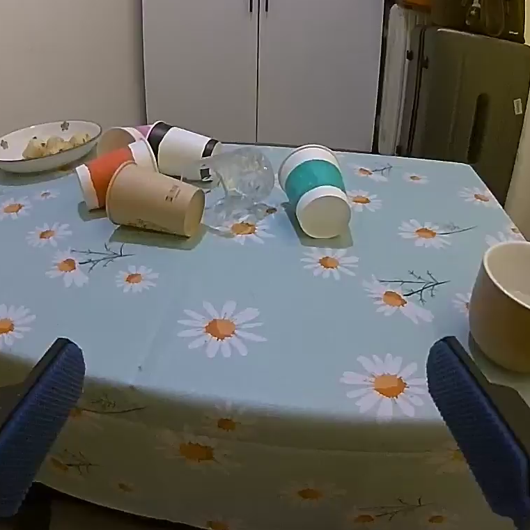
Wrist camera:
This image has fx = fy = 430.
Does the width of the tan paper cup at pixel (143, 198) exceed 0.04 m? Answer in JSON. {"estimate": true}
